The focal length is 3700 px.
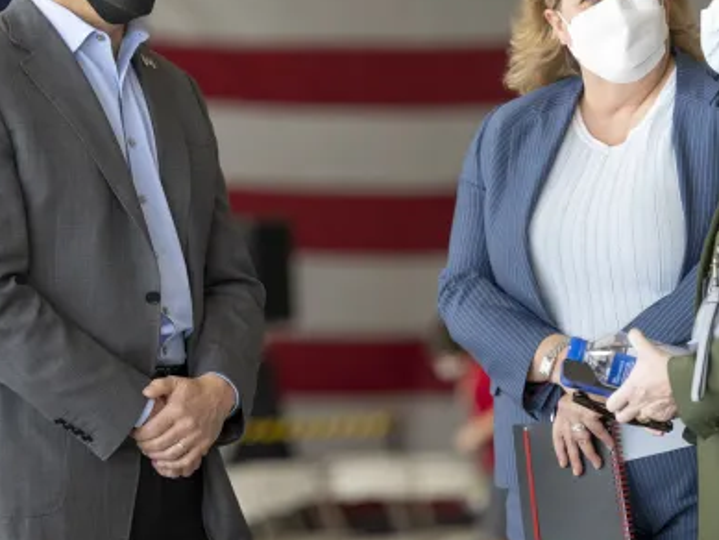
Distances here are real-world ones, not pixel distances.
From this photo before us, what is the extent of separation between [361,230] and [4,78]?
11074 millimetres

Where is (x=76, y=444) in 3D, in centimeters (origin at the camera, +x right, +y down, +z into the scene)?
(-39, 24, 516)

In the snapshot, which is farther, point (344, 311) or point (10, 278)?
point (344, 311)

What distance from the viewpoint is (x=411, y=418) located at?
16.6 m

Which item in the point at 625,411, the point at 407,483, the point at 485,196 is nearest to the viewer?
the point at 625,411

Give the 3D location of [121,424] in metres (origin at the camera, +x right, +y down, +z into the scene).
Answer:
(-0.33, 0.21, 5.10)

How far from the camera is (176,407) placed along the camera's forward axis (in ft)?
17.0

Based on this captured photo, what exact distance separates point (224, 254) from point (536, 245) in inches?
19.2

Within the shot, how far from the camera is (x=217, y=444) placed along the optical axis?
5.41 m

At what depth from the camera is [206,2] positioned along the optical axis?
16029mm

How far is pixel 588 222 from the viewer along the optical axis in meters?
5.63

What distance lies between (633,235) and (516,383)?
29 centimetres

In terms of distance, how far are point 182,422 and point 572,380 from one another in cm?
56

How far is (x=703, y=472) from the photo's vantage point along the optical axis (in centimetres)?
484

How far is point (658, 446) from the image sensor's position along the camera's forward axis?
18.0ft

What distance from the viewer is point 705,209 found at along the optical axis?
5522 mm

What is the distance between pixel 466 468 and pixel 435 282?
1.31 meters

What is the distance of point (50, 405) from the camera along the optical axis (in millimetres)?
5060

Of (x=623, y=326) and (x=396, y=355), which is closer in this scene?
(x=623, y=326)

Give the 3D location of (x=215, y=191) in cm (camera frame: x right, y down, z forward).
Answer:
(-23, -12, 579)

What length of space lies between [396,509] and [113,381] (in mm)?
10857

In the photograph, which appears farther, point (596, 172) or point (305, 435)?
point (305, 435)

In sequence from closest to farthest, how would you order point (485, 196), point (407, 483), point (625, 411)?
1. point (625, 411)
2. point (485, 196)
3. point (407, 483)
